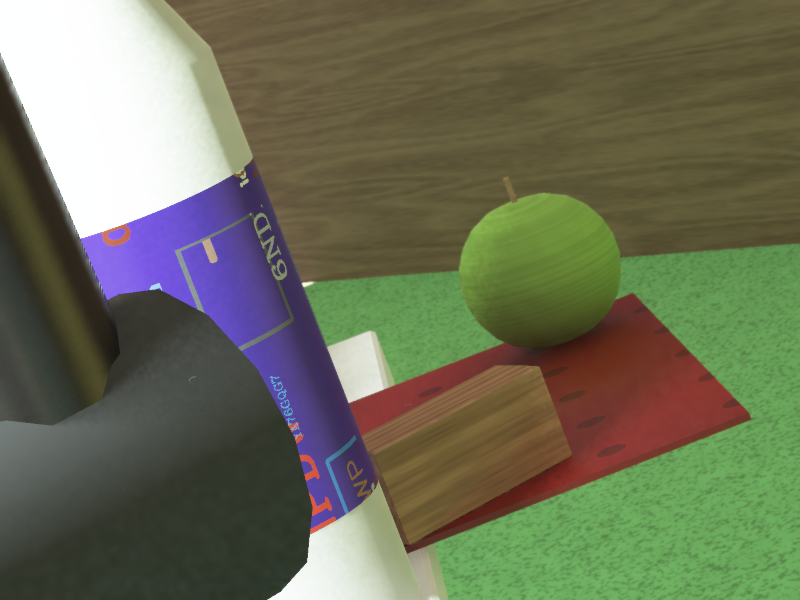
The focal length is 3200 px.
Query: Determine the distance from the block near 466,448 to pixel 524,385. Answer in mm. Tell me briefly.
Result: 31 millimeters or so.
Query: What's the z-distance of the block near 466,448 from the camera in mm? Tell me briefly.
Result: Roughly 1076 millimeters from the viewpoint.
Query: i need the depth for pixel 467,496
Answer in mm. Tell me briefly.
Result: The camera is 1076 millimeters from pixel 467,496.
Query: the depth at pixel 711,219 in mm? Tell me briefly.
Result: Somewhere near 4803 millimeters.
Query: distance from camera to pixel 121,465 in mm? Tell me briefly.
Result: Depth: 758 millimeters.
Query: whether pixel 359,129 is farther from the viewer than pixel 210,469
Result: Yes
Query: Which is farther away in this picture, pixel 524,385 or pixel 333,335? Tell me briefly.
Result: Pixel 333,335, by depth.
